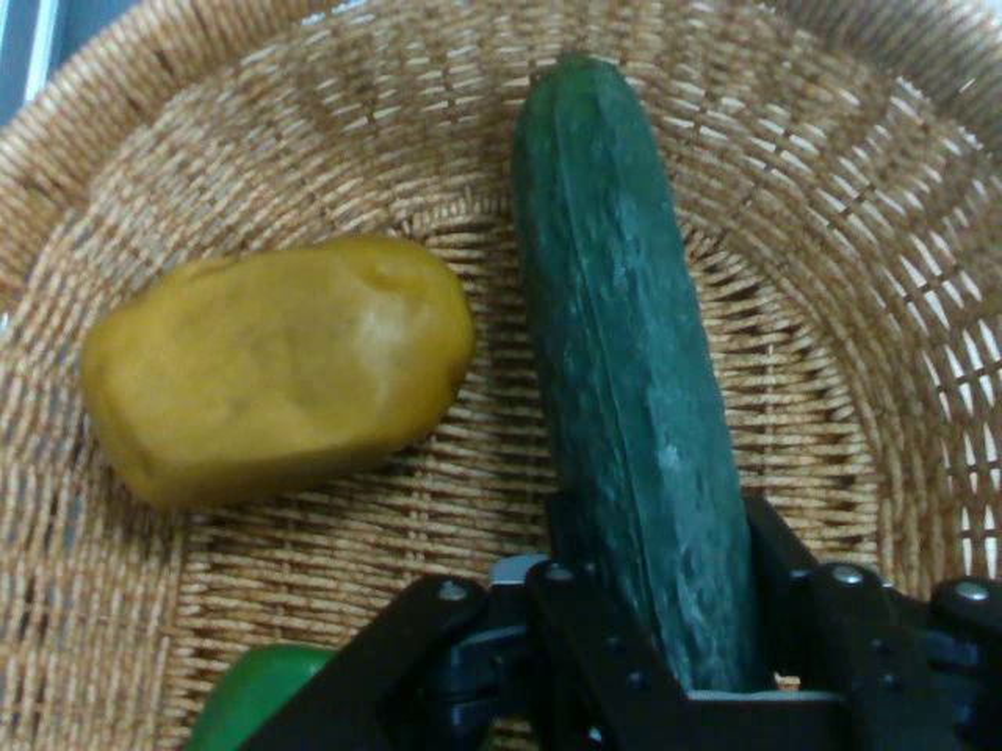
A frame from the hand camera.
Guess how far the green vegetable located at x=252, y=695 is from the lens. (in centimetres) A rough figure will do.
About 18 centimetres.

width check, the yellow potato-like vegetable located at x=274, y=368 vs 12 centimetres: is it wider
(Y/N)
N

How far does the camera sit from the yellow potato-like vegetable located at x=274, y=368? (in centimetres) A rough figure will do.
It's about 21 centimetres away.

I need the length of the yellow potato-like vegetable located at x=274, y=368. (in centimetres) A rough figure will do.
Looks like 9 centimetres.

